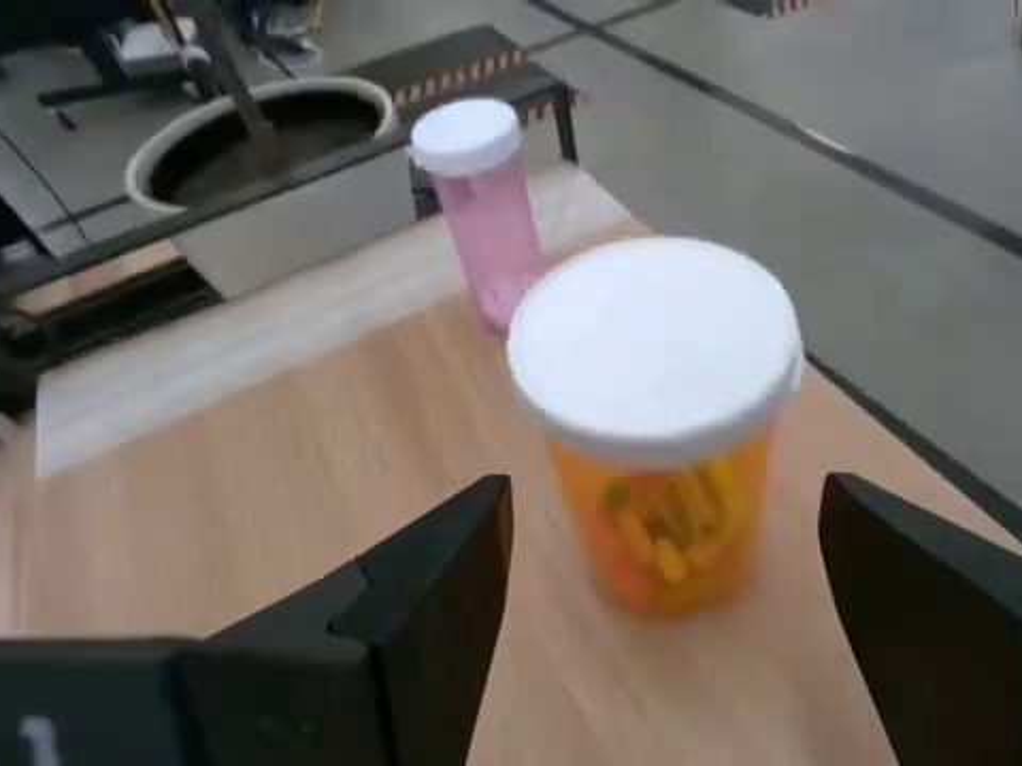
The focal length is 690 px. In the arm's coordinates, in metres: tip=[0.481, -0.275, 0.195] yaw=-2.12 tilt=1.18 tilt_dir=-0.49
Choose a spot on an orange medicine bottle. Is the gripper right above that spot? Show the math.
Orange medicine bottle: at (656, 415)
Going straight down, the gripper lands at: (670, 503)
Error right in the image ≈ 0.000 m
Error up in the image ≈ -0.005 m, after correcting for the viewing angle (in raw pixels, the point is above the landing spot)
Image right, in the arm's axes = (cos(yaw), sin(yaw)) = (cos(-2.12), sin(-2.12)) = (-0.522, -0.853)
Image up, in the arm's axes = (-sin(yaw), cos(yaw)) = (0.853, -0.522)
Move = error right × image right + error up × image up = 0.000 × (-0.522, -0.853) + (-0.005) × (0.853, -0.522) = (-0.004, 0.003) m
Goal = tip + move = (0.481, -0.275) + (-0.004, 0.003) = (0.477, -0.272) m
Length of the move = √((-0.004)² + 0.003²) = 0.005 m
Lined up (within 0.02 m)? 0.005 < 0.02, so yes
